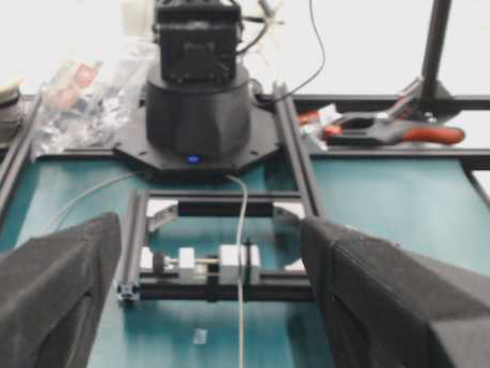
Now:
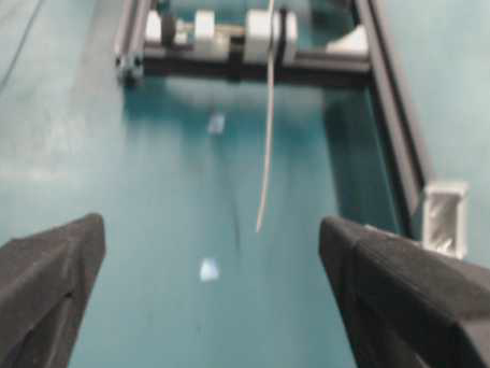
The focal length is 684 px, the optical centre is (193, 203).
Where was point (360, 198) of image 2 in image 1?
out of view
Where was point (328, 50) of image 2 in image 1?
[286, 270]
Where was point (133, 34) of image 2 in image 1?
[131, 265]
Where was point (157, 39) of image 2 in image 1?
[149, 269]
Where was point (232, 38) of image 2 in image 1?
[209, 267]
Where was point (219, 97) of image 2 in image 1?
[202, 314]
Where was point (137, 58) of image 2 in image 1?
[134, 286]
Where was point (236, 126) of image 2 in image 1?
[216, 337]
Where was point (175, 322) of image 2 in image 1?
out of view
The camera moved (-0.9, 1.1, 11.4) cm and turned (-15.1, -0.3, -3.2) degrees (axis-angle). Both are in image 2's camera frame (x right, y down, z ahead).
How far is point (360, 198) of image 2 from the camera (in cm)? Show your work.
In image 1: out of view, so can't triangulate
Estimated depth ≈ 40.4 cm
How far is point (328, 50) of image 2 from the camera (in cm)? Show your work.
In image 1: (286, 270)
Lens distortion: small
Without the rotation = (286, 270) rotated by (15.1, 0.3, 3.2) degrees = (292, 94)
Shift in y = 94 - 50 = 44 px
Pixels from centre = 94 - 203 = -109 px
Depth = (focal length × move down - pixels from centre × move ahead) / shift = (684 × 1.1 - (-109) × 11.4) / 44 = (752.4 - (-1242.6)) / 44 = 1995 / 44 = 45.3 cm
